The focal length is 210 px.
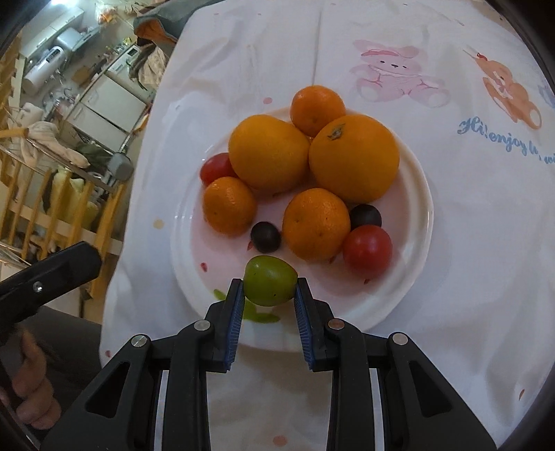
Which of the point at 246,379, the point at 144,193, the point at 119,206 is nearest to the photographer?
the point at 246,379

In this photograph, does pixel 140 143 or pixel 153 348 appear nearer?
pixel 153 348

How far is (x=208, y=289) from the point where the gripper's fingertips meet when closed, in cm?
4.8

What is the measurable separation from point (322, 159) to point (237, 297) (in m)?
0.09

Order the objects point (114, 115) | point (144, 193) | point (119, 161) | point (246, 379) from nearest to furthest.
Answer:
1. point (246, 379)
2. point (144, 193)
3. point (119, 161)
4. point (114, 115)

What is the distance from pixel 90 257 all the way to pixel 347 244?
0.444 ft

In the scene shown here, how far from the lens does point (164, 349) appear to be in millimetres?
68

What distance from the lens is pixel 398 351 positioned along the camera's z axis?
5.8 centimetres

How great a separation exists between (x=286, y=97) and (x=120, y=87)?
260.6 centimetres

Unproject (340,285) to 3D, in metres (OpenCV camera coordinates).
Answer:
(0.045, 0.035, 0.128)

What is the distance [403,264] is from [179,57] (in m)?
0.43

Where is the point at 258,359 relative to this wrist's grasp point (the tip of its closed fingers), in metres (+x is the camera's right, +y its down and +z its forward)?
(-0.008, 0.054, 0.001)

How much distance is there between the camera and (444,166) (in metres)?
0.11

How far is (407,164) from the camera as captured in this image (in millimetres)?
118

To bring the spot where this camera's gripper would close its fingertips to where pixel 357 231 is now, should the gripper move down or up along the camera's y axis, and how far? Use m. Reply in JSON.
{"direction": "up", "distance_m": 0.036}

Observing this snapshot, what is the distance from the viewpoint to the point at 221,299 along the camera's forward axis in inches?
5.56

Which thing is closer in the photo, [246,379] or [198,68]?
[246,379]

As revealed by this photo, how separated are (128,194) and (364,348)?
172.2 cm

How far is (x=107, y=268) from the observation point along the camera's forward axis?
1.12m

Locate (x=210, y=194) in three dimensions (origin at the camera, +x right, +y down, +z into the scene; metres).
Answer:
(-0.044, -0.026, 0.152)

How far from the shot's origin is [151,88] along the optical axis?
578mm

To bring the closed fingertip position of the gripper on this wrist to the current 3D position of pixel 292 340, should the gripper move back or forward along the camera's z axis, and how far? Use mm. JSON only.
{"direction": "back", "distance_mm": 22}

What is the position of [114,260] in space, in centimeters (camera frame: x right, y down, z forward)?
(-105.1, 20.1, 117.0)

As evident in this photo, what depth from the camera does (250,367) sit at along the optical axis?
131 mm

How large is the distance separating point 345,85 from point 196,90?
20.6 centimetres

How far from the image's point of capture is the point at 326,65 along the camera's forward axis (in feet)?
0.62

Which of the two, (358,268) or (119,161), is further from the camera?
(119,161)
